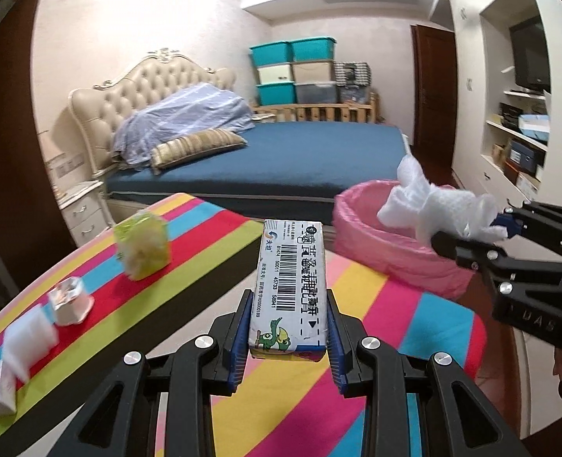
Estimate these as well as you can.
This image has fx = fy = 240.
Operator: How far apart, point to point, are the carton at (288, 289) and the striped tablecloth at (425, 324)?
Robot: 16.1 centimetres
Operator: Camera distance of the carton at (288, 289)?
Robot: 10.8 centimetres
Operator: Please compute the straight-line distance between the surface at (380, 288) and the surface at (274, 78).
Robot: 350.3 centimetres
Operator: What is the Euclidean distance between the surface at (347, 411) and the surface at (456, 206)?
Robot: 15.8 centimetres
Operator: How far off is the surface at (347, 411) from whoever took this picture?
Robot: 12.9 centimetres
Operator: Depth-wise, how much farther is the surface at (119, 234) than the striped tablecloth at (425, 324)?
Robot: 5.1 centimetres
Operator: Compare the surface at (283, 258) with the surface at (380, 288): which one is closer to the camera?
Robot: The surface at (283, 258)
Operator: Can you tell how far the surface at (274, 78) is from the camera?
Robot: 295.5 centimetres
